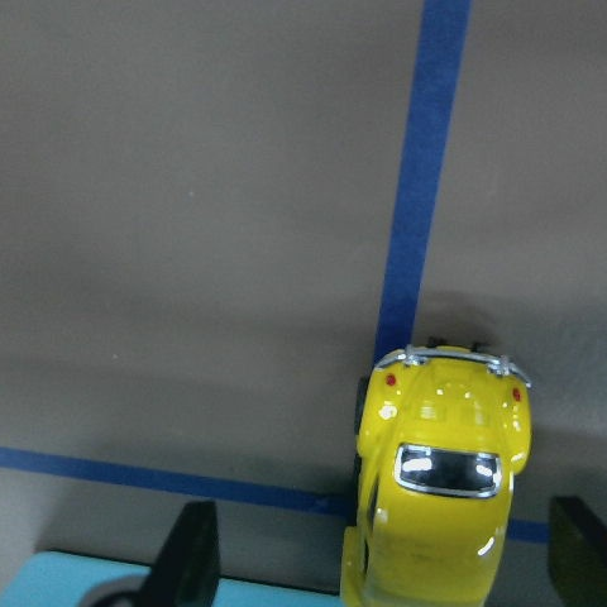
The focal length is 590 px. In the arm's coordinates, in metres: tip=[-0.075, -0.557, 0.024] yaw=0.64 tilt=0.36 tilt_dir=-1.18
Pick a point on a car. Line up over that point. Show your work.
Car: at (441, 410)
Where the gripper would land: (379, 515)
Gap right in the picture ≈ 0.015 m
Gap up in the picture ≈ 0.034 m
Picture right, in the arm's axes = (cos(yaw), sin(yaw)) = (cos(0.64), sin(0.64)) = (0.802, 0.597)
Picture up, in the arm's axes = (-sin(yaw), cos(yaw)) = (-0.597, 0.802)
Move = gap right × picture right + gap up × picture up = 0.015 × (0.802, 0.597) + 0.034 × (-0.597, 0.802) = (-0.008, 0.036) m
New position = tip + move = (-0.075, -0.557) + (-0.008, 0.036) = (-0.083, -0.521) m
Distance to move = √((-0.008)² + 0.036²) = 0.037 m
Lined up to begin with (within 0.02 m)? 0.037 ≥ 0.02, so no
